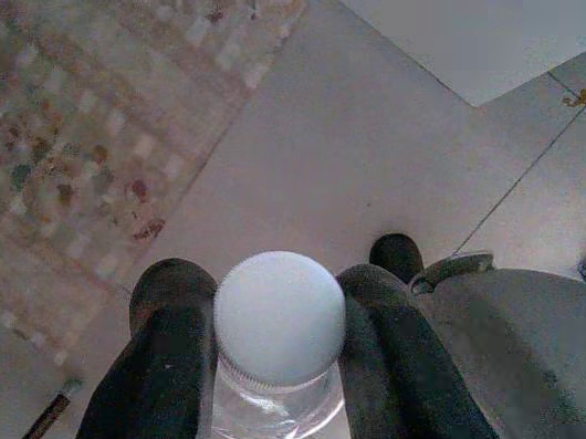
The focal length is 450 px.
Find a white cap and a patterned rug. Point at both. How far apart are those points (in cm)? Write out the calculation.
White cap: pixel (280, 304), depth: about 8.7 cm
Patterned rug: pixel (66, 121), depth: about 66.4 cm
Difference in the image plane: about 34.7 cm
Depth difference = 66.4 - 8.7 = 57.7 cm
Straight-line distance = sqrt(difference in the image plane^2 + depth difference^2) = sqrt(34.7^2 + 57.7^2) = 67.3 cm
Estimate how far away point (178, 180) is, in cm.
65.3
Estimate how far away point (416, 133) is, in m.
0.600
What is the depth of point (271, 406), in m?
0.106
